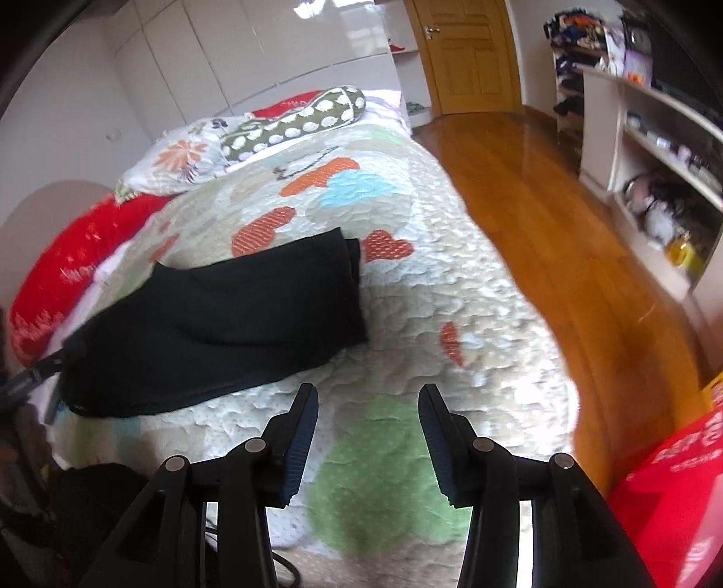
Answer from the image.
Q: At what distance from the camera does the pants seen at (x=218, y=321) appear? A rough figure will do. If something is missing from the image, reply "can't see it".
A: 21 centimetres.
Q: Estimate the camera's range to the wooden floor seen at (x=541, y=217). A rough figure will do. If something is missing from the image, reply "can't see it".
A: 96 centimetres.
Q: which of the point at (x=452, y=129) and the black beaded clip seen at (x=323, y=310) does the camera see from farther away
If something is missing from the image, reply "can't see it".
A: can't see it
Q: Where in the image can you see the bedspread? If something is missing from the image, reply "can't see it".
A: (x=406, y=280)
